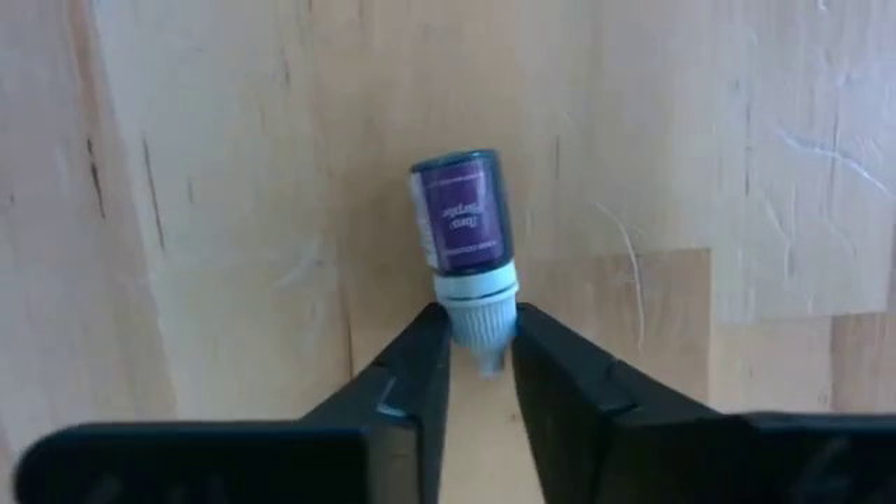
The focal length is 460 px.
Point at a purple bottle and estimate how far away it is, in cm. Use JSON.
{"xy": [455, 179], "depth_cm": 8.1}
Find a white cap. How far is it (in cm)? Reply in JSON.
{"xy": [478, 296], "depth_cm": 8.5}
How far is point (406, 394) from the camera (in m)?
0.06
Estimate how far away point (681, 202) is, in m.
0.10
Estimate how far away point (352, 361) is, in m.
0.11
